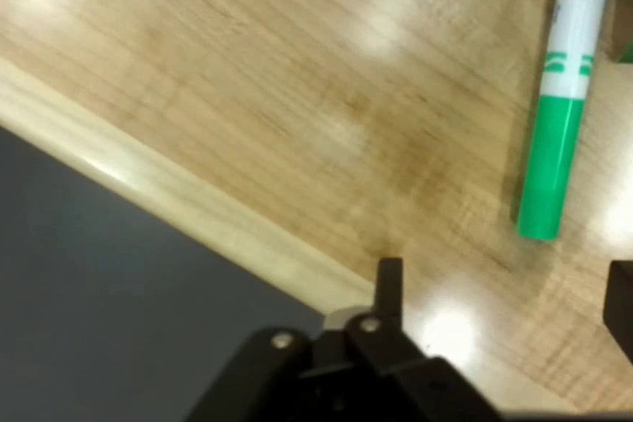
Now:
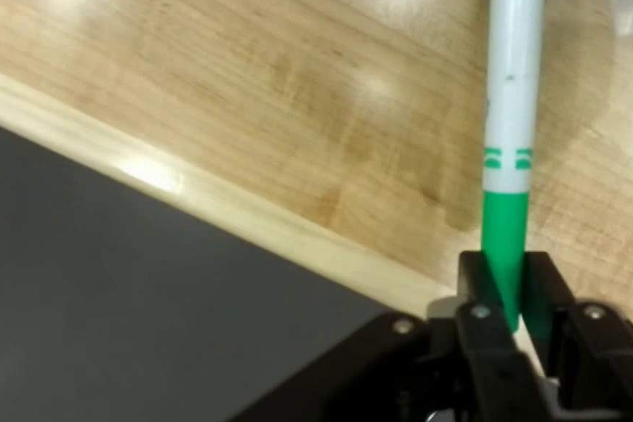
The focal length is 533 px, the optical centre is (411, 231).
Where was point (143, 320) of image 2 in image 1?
[149, 369]
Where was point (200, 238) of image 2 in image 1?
[233, 282]
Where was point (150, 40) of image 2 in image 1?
[216, 60]
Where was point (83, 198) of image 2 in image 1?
[103, 225]
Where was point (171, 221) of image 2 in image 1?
[203, 261]
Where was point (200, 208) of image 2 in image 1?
[240, 249]
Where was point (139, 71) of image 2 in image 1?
[198, 92]
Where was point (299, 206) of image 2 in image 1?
[353, 257]
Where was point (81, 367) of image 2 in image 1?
[62, 418]
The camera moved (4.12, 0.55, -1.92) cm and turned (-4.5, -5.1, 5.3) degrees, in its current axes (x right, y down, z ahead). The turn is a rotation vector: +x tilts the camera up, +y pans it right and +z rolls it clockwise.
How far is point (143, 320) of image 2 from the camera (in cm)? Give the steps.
In image 1: (149, 369)
Lens distortion: small
Without the rotation = (149, 369) rotated by (4.5, 5.1, -5.3) degrees = (221, 341)
Shift in x = 221 − 143 = 78 px
Pixels from centre = 221 − 411 = -190 px
Depth = (focal length × move right − pixels from centre × move ahead) / shift = (533 × 4.12 − (-190) × (-1.92)) / 78 = (2195.96 − 364.8) / 78 = 1831.16 / 78 = 23.5 cm
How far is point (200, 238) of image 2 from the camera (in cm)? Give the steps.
In image 1: (233, 282)
Lens distortion: small
Without the rotation = (233, 282) rotated by (4.5, 5.1, -5.3) degrees = (288, 253)
Shift in x = 288 − 200 = 88 px
Pixels from centre = 288 − 411 = -123 px
Depth = (focal length × move right − pixels from centre × move ahead) / shift = (533 × 4.12 − (-123) × (-1.92)) / 88 = (2195.96 − 236.16) / 88 = 1959.8 / 88 = 22.3 cm
